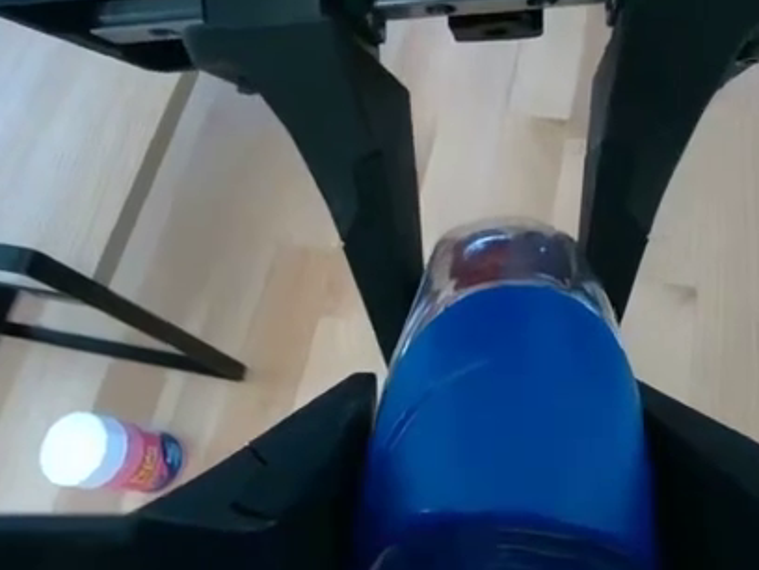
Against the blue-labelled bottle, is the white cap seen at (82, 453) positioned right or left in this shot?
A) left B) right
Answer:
A)
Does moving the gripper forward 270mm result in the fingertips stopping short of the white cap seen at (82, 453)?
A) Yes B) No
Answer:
B)
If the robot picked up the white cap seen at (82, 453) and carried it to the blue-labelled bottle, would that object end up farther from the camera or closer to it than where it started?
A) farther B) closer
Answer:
B)
